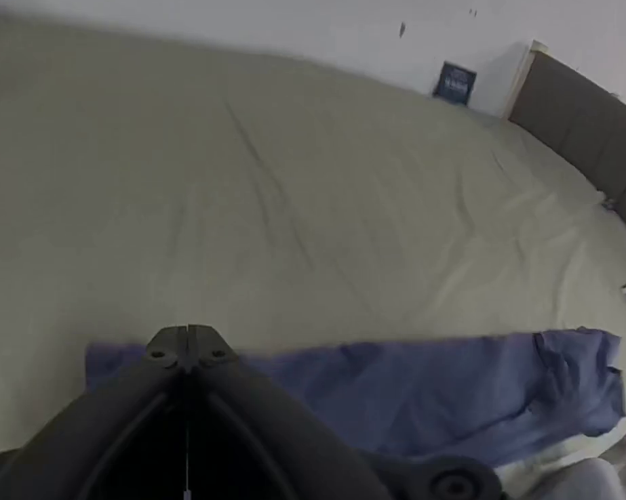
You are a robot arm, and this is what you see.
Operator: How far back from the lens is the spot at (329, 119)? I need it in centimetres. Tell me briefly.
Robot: Estimated at 66.2 centimetres.
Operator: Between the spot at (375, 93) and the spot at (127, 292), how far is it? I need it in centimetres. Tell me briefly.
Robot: Around 79.2 centimetres, point to point.
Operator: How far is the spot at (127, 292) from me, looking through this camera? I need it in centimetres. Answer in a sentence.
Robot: It's 28.5 centimetres away.
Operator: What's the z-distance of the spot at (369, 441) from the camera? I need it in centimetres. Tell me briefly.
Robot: Around 29.7 centimetres.
